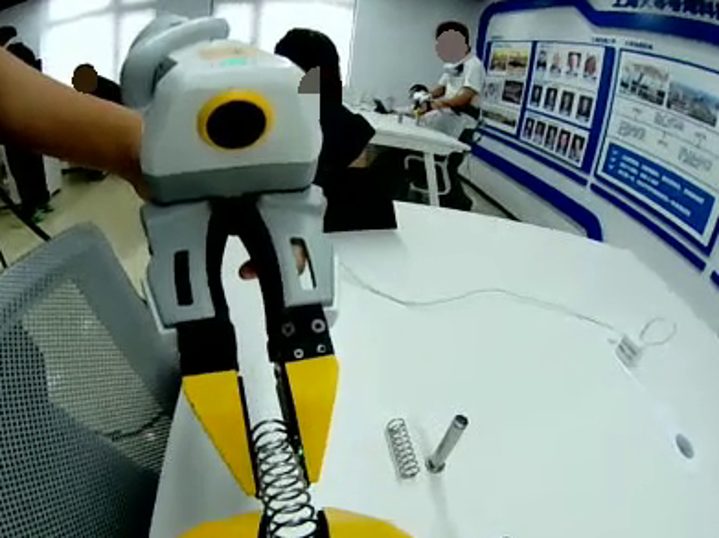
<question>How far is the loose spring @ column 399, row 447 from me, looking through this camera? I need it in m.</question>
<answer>0.283</answer>
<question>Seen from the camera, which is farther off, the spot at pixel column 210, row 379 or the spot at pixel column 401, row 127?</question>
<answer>spot at pixel column 401, row 127</answer>
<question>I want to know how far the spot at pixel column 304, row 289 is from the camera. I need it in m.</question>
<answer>0.155</answer>
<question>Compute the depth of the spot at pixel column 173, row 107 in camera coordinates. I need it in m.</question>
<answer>0.120</answer>
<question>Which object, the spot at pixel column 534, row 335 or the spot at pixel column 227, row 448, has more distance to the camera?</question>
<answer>spot at pixel column 534, row 335</answer>
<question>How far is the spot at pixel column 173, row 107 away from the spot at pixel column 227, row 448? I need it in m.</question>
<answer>0.125</answer>
